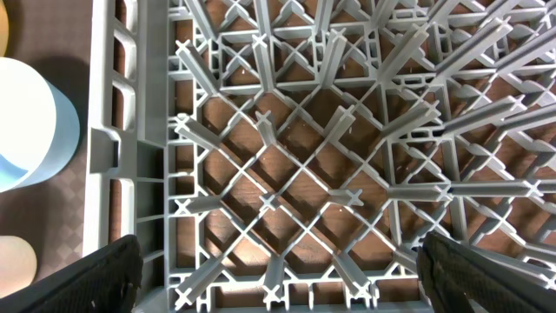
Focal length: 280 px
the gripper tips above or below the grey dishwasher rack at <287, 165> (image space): below
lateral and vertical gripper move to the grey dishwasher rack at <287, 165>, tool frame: 0.01 m right, 0.04 m down
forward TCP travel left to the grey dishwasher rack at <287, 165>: 0.16 m
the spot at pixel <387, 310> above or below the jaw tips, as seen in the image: below
